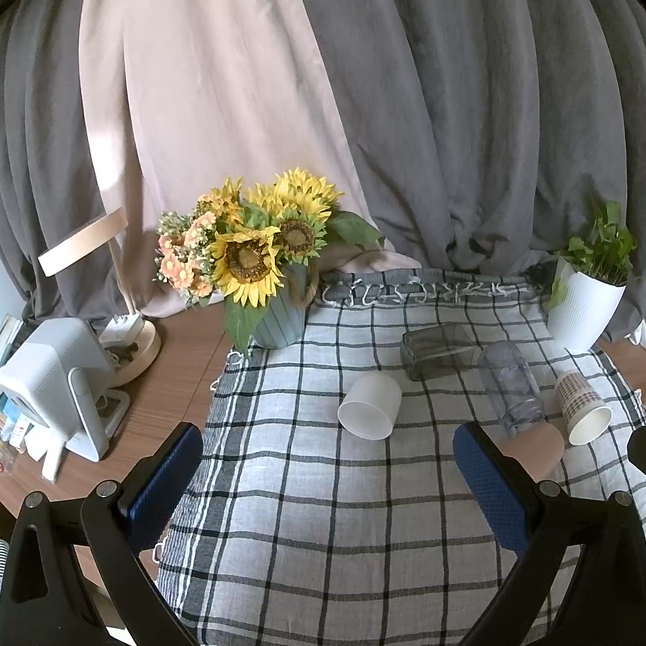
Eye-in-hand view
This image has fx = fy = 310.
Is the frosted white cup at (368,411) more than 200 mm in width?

nope

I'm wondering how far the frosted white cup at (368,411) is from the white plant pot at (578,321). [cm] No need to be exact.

40 cm

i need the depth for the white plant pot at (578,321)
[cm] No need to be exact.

39 cm

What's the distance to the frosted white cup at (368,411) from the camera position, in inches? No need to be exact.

13 in

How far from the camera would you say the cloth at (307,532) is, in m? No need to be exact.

0.28 m

